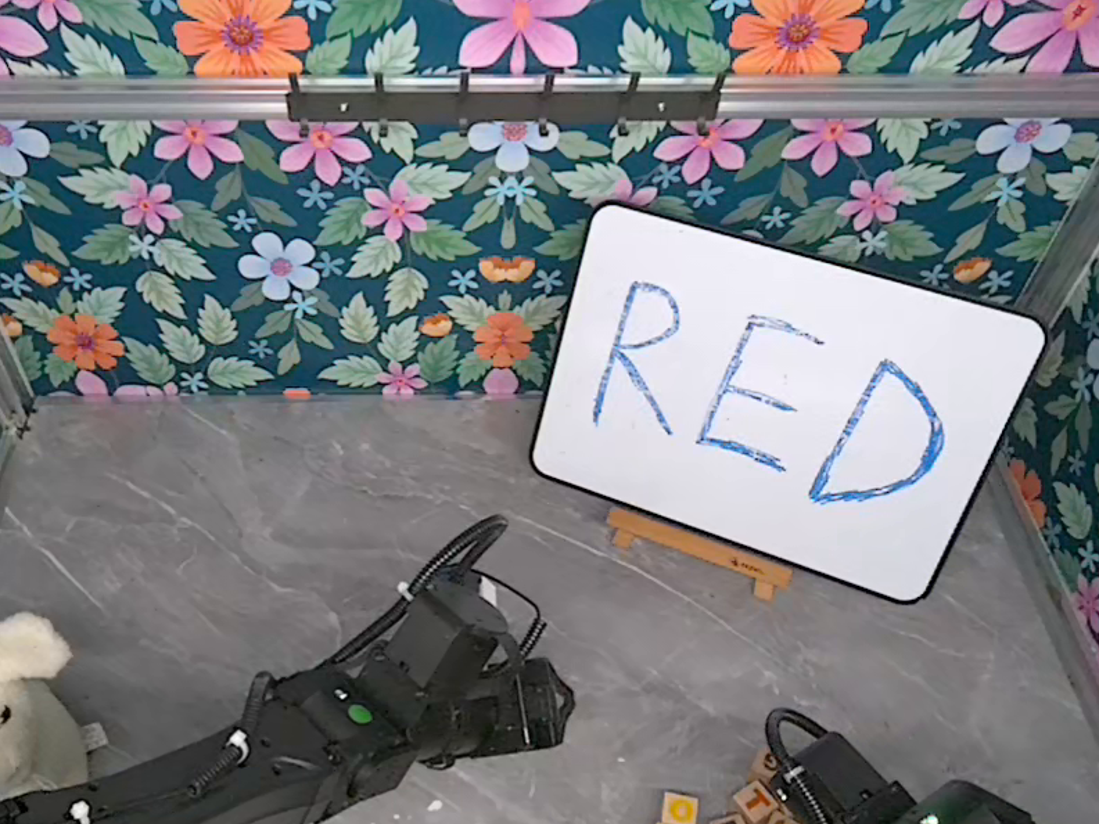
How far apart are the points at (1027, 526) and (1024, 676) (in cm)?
24.2
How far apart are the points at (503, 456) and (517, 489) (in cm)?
5.6
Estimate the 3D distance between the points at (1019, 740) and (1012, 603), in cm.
15.9
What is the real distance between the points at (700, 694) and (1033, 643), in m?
0.350
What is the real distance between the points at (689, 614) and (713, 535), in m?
0.085
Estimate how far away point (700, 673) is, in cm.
100.1
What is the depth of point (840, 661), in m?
1.011
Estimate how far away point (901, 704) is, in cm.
98.1
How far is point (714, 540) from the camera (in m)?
1.035
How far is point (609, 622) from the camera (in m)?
1.041
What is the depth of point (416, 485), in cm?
115.1
